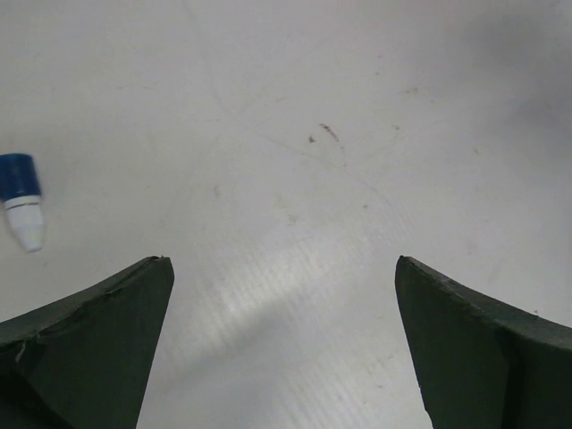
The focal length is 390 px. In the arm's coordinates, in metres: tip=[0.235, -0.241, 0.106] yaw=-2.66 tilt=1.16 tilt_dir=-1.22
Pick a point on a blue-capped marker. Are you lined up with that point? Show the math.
Blue-capped marker: pixel (12, 165)
Spot straight below the gripper: (237, 288)
Error right in the picture ≈ -0.124 m
Error up in the picture ≈ 0.057 m
Picture right, in the arm's axes = (cos(yaw), sin(yaw)) = (cos(-2.66), sin(-2.66)) = (-0.886, -0.463)
Picture up, in the arm's axes = (-sin(yaw), cos(yaw)) = (0.463, -0.886)
Move = error right × picture right + error up × picture up = -0.124 × (-0.886, -0.463) + 0.057 × (0.463, -0.886) = (0.136, 0.007) m
New position = tip + move = (0.235, -0.241) + (0.136, 0.007) = (0.371, -0.234) m
Distance to move = √(0.136² + 0.007²) = 0.136 m
Lined up (within 0.02 m)? 0.136 ≥ 0.02, so no
